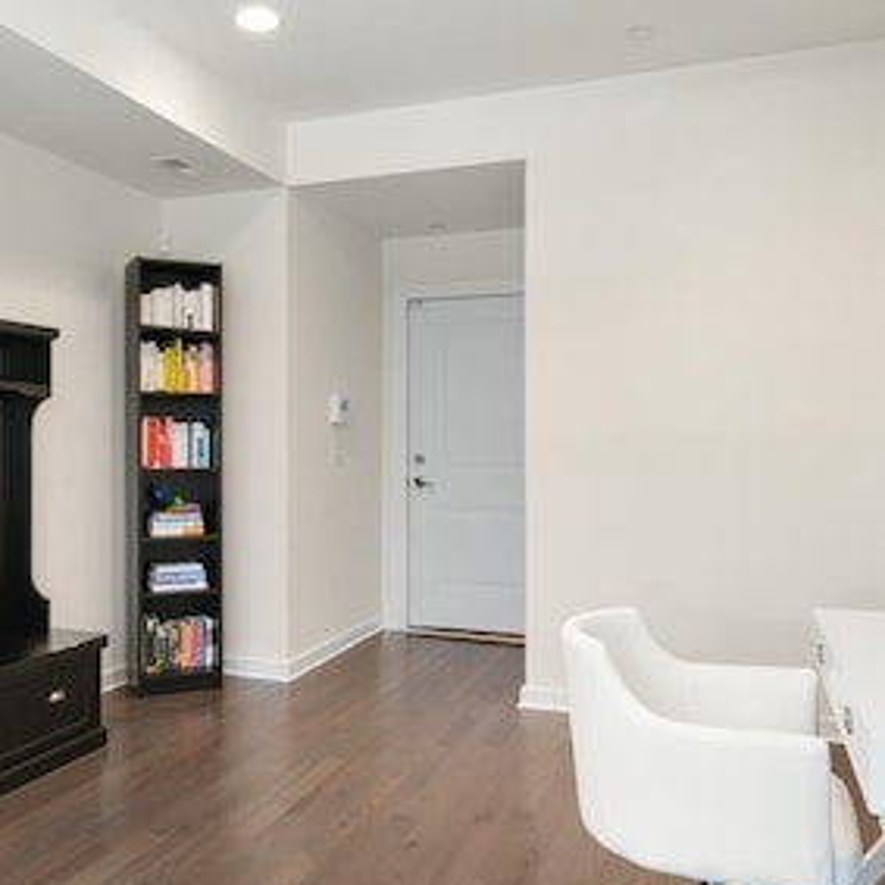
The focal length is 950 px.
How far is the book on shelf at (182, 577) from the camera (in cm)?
460.2
